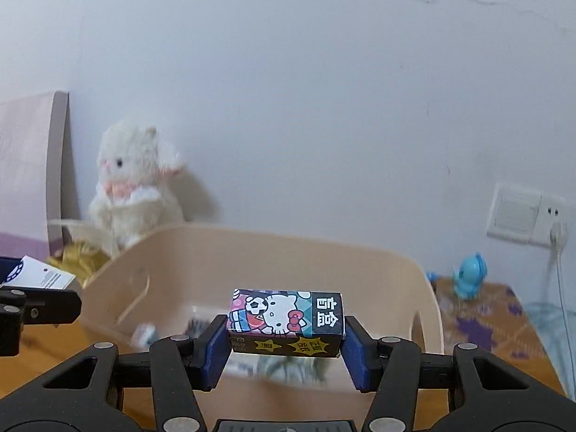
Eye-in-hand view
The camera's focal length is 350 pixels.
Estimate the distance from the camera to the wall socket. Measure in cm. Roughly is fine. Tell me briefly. The camera is 48 cm from the wall socket.
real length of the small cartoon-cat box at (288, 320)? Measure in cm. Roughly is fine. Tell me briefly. Somewhere around 4 cm.
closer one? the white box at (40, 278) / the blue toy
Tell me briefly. Pretty sure it's the white box.
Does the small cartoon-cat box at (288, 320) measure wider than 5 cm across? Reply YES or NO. NO
